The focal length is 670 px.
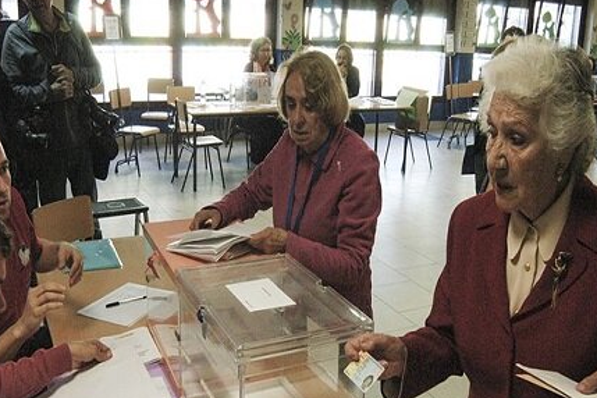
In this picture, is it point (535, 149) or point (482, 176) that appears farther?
point (482, 176)

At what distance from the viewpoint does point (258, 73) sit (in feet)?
25.2

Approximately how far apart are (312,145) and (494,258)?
886mm

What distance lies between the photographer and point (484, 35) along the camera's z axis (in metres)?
11.8

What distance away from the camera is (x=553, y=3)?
40.7 feet

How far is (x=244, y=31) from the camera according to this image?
31.4 ft

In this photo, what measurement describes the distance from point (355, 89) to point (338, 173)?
19.9ft

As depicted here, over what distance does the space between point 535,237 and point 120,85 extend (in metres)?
8.08

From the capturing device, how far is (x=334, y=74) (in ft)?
7.02

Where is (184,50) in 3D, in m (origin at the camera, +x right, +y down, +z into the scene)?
(-1.56, -2.02, 9.26)

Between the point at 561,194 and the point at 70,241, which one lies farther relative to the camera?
the point at 70,241

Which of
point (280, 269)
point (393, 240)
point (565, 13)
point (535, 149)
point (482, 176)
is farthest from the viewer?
point (565, 13)

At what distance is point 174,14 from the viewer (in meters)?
9.06

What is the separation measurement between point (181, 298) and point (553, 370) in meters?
0.91

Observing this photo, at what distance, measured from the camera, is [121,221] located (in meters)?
5.67

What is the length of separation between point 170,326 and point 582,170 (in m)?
1.13

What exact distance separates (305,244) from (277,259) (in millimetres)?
117

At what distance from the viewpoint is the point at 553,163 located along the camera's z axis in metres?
1.26

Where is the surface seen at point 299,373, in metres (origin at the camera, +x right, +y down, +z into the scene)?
(0.00, 0.40, 1.50)

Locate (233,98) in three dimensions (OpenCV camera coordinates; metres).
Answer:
(-0.75, -1.15, 7.72)

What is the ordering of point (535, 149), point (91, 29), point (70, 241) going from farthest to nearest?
point (91, 29), point (70, 241), point (535, 149)

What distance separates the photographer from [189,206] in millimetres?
6207

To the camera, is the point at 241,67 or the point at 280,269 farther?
the point at 241,67
